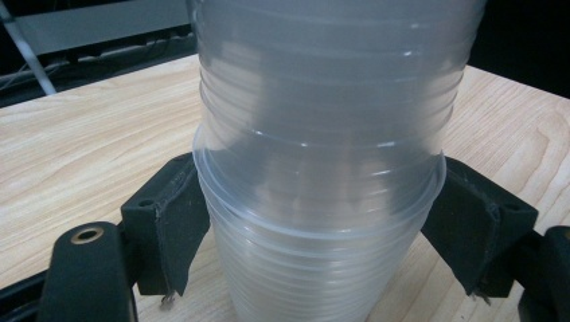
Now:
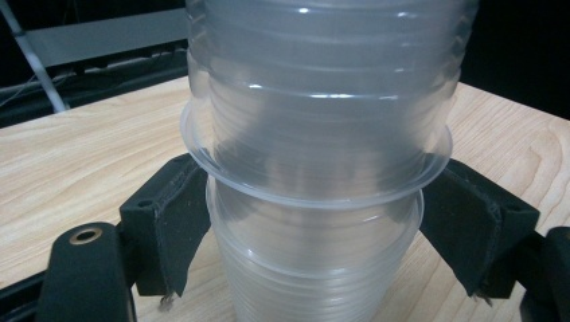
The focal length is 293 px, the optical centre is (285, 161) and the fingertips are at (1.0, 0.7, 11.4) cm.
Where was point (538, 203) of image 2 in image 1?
[546, 185]
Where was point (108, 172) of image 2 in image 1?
[97, 156]
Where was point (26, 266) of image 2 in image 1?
[9, 253]
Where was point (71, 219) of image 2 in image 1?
[59, 204]
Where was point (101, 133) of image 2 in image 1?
[90, 117]
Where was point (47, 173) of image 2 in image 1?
[33, 158]
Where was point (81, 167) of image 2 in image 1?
[69, 151]
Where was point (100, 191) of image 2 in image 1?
[89, 175]
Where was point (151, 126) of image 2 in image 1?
[142, 110]
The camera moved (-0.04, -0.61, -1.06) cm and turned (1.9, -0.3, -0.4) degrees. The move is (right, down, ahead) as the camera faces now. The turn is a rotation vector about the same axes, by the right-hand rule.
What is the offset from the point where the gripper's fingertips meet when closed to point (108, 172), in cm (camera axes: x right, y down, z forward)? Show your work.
Match in image 1: (97, 156)
Lens distortion: small
With the camera's turn undone = (97, 156) rotated by (-1.9, 0.3, 0.4) degrees = (99, 164)
Parallax in x = 99 - 108 = -9 px, too small to triangulate
Depth ≈ 24.1 cm
Right of the camera = (x - centre x) * depth / focal length = (108 - 285) * 24.1 / 293 = -14.6 cm
Down from the camera = (y - centre y) * depth / focal length = (172 - 161) * 24.1 / 293 = 0.9 cm
Offset = (right, down, depth) - fingertips = (-14.6, 0.9, 24.1) - (1.0, 0.7, 11.4) = (-15.6, 0.2, 12.7) cm
Between the fingers? no
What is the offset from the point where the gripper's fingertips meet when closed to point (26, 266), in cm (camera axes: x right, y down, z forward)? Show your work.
Match in image 1: (9, 253)
Lens distortion: small
With the camera's turn undone = (9, 253) rotated by (-1.9, 0.3, 0.4) degrees = (8, 261)
Parallax in x = 8 - 26 = -18 px
Pixels from centre = 8 - 285 = -277 px
Depth = (focal length * move right - pixels from centre * move ahead) / parallax = (293 * (-0.04) - (-277) * (-1.06)) / (-18) = (-11.72 - 293.62) / (-18) = -305.34 / (-18) = 17.0 cm
Right of the camera ≈ -15.2 cm
Down from the camera ≈ 6.2 cm
Offset = (right, down, depth) - fingertips = (-15.2, 6.2, 17.0) - (1.0, 0.7, 11.4) = (-16.2, 5.5, 5.6) cm
Between the fingers? no
